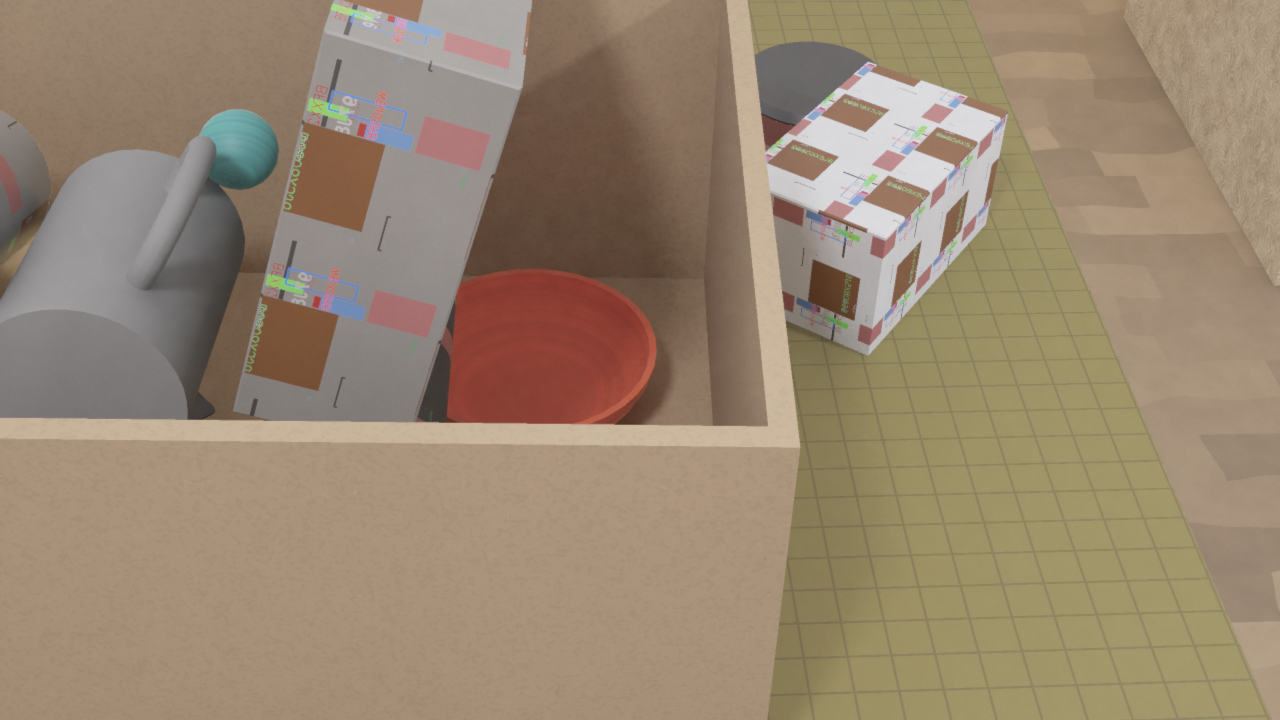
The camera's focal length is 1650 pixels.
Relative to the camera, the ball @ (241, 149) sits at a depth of 64cm.
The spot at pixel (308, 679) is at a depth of 55cm.
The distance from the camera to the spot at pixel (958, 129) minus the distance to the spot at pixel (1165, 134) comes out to -126cm.
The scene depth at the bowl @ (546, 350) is 76cm.
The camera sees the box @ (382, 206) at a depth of 51cm.
